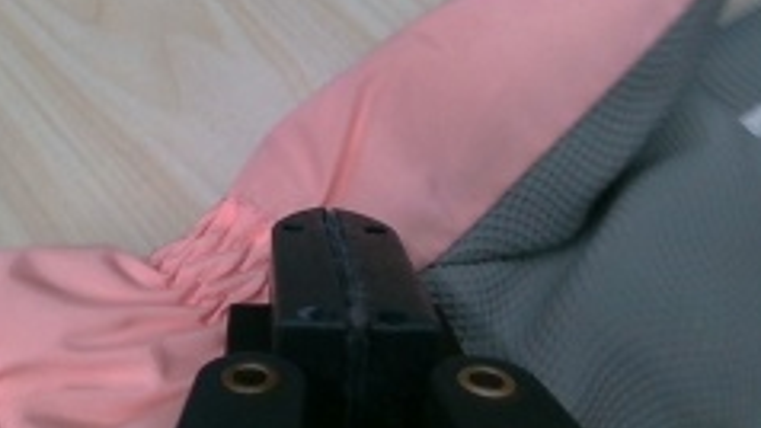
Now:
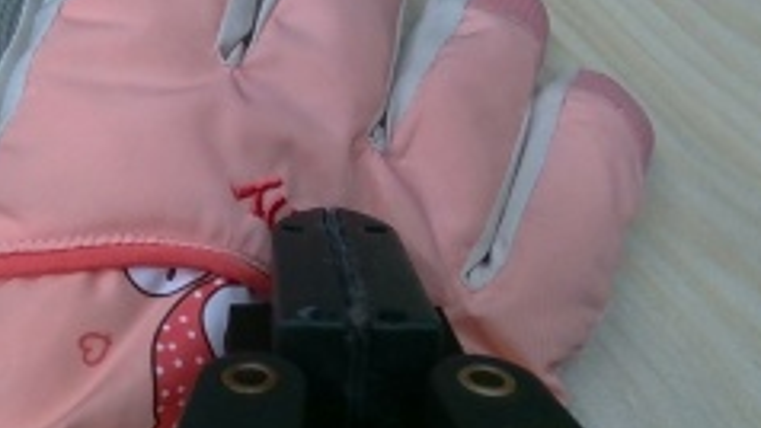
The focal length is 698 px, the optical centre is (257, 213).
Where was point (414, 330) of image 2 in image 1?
on the gripper
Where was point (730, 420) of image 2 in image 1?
out of view
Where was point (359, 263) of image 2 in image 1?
on the gripper
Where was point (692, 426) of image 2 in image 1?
out of view
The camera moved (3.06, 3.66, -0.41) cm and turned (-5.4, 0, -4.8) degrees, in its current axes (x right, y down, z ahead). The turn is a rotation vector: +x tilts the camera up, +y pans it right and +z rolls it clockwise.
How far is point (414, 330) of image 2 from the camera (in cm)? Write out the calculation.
In image 1: it moves with the camera, so can't triangulate
Estimated depth ≈ 7.5 cm
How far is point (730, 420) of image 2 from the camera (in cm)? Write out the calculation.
In image 1: out of view, so can't triangulate
Estimated depth ≈ 12.2 cm
